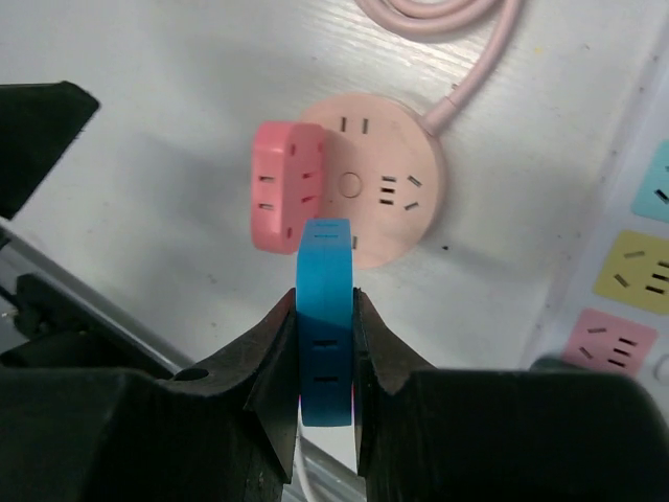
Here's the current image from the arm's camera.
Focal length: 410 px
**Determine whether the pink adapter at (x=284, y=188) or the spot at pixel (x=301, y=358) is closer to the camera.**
the spot at pixel (x=301, y=358)

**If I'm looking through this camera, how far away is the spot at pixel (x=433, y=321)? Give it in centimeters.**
26.7 centimeters

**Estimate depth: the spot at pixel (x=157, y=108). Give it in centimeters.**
30.5 centimeters

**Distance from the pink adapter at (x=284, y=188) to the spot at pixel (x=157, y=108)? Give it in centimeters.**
17.9 centimeters

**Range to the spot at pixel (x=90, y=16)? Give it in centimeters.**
30.6 centimeters

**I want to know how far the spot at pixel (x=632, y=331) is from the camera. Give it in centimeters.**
19.8 centimeters

